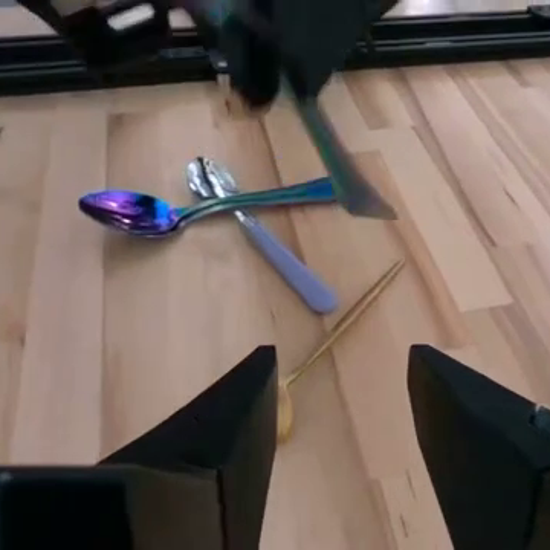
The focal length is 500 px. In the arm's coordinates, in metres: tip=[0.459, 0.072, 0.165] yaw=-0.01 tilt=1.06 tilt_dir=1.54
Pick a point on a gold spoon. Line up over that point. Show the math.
Gold spoon: at (338, 330)
Going straight down, the gripper lands at: (313, 543)
Error right in the picture ≈ 0.016 m
Error up in the picture ≈ 0.121 m
Picture right, in the arm's axes = (cos(yaw), sin(yaw)) = (cos(-0.01), sin(-0.01)) = (1.000, -0.010)
Picture up, in the arm's axes = (-sin(yaw), cos(yaw)) = (0.010, 1.000)
Move = error right × picture right + error up × picture up = 0.016 × (1.000, -0.010) + 0.121 × (0.010, 1.000) = (0.017, 0.121) m
New position = tip + move = (0.459, 0.072) + (0.017, 0.121) = (0.476, 0.193) m
Length of the move = √(0.017² + 0.121²) = 0.122 m
Lined up before moving (within 0.02 m)? 0.122 ≥ 0.02, so no
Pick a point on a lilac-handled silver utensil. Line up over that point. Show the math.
Lilac-handled silver utensil: at (269, 251)
Going straight down, the gripper lands at: (313, 543)
Error right in the picture ≈ -0.031 m
Error up in the picture ≈ 0.183 m
Picture right, in the arm's axes = (cos(yaw), sin(yaw)) = (cos(-0.01), sin(-0.01)) = (1.000, -0.010)
Picture up, in the arm's axes = (-sin(yaw), cos(yaw)) = (0.010, 1.000)
Move = error right × picture right + error up × picture up = -0.031 × (1.000, -0.010) + 0.183 × (0.010, 1.000) = (-0.029, 0.183) m
New position = tip + move = (0.459, 0.072) + (-0.029, 0.183) = (0.430, 0.255) m
Length of the move = √((-0.029)² + 0.183²) = 0.185 m
Lined up before moving (within 0.02 m)? 0.185 ≥ 0.02, so no
